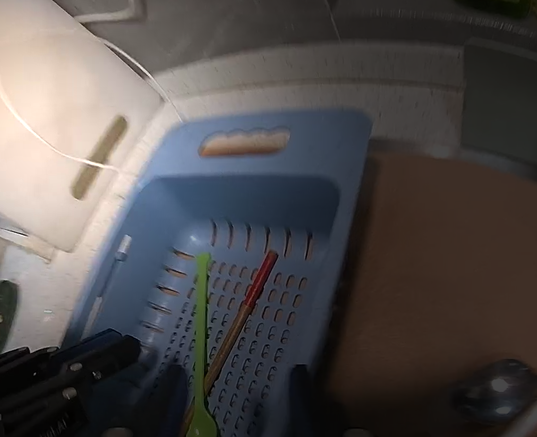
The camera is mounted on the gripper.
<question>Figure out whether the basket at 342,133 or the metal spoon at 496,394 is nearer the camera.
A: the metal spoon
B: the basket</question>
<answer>A: the metal spoon</answer>
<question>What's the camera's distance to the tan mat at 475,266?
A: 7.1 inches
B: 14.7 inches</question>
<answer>A: 7.1 inches</answer>
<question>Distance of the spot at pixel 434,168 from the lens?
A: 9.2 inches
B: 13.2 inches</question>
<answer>A: 9.2 inches</answer>
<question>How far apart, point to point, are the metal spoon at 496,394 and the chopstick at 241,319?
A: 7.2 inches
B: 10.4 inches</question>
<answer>A: 7.2 inches</answer>
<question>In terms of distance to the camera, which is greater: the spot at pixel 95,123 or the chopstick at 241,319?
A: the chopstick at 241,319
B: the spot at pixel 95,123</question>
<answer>B: the spot at pixel 95,123</answer>
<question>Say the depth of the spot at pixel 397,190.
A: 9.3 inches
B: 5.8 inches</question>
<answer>A: 9.3 inches</answer>
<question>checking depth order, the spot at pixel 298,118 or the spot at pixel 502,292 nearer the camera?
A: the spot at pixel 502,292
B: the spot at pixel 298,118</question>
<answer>A: the spot at pixel 502,292</answer>
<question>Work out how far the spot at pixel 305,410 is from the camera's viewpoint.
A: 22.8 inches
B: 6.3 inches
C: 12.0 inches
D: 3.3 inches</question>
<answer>D: 3.3 inches</answer>
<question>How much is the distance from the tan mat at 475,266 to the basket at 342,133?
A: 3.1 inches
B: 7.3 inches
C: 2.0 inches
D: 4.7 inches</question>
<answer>D: 4.7 inches</answer>
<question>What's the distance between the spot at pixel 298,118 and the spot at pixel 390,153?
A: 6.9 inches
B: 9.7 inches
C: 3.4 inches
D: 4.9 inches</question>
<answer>C: 3.4 inches</answer>
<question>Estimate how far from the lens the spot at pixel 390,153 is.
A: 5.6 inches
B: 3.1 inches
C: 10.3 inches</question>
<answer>C: 10.3 inches</answer>
